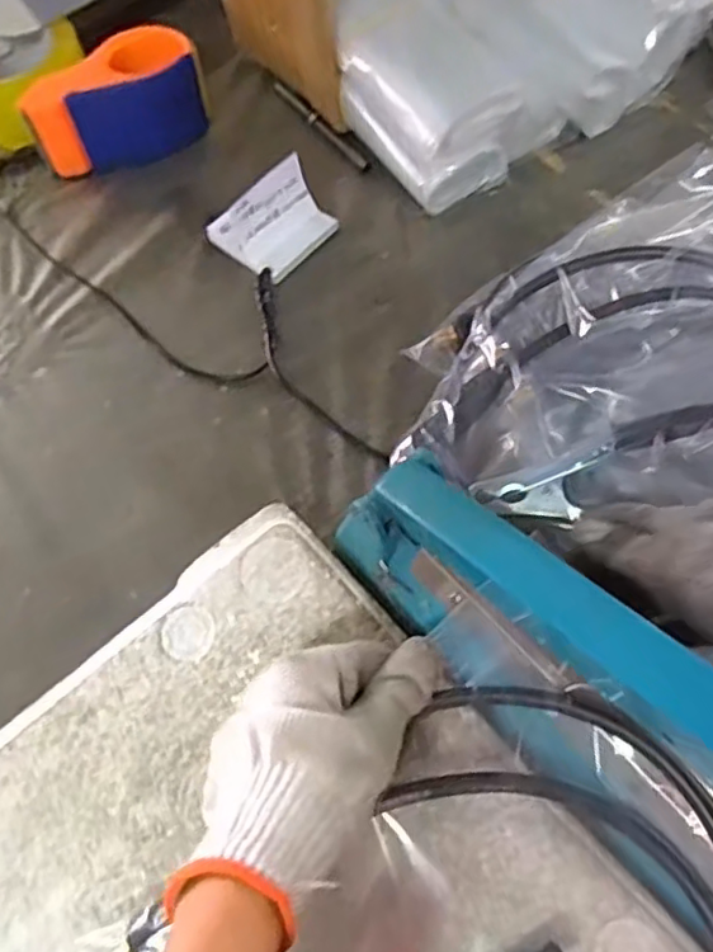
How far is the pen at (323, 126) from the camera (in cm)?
66.7
